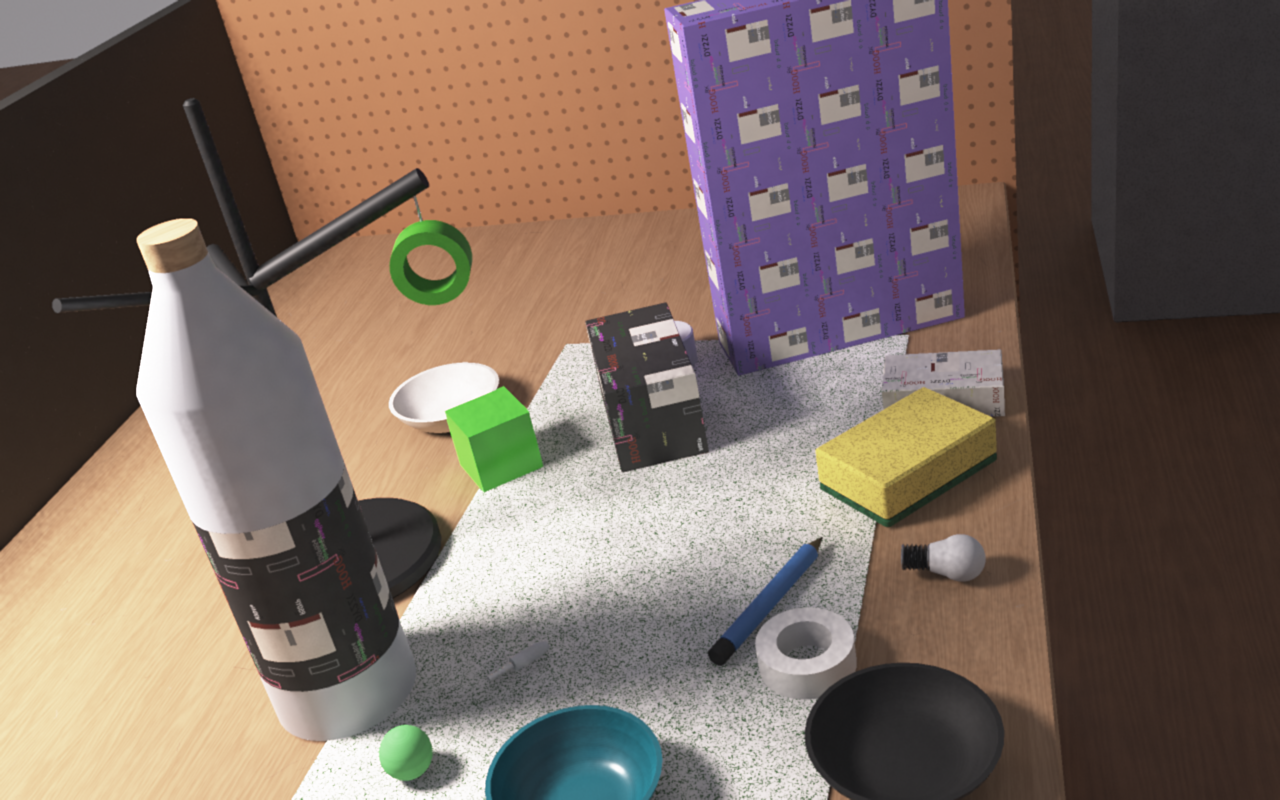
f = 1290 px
Q: How far does the camera sit from the box at (948, 378)?
A: It's about 0.935m away.
Q: How far does the camera sit from the spot at pixel (860, 624)?
A: It's about 0.771m away.
Q: How far does the camera sit from the spot at pixel (664, 62)?
A: It's about 1.282m away.
Q: How far does the camera sit from the spot at pixel (331, 439)?
A: It's about 0.709m away.
Q: How far does the camera sit from the spot at pixel (1163, 281)?
A: It's about 2.277m away.
Q: How far does the camera sit from the spot at pixel (531, 427)?
A: It's about 0.959m away.
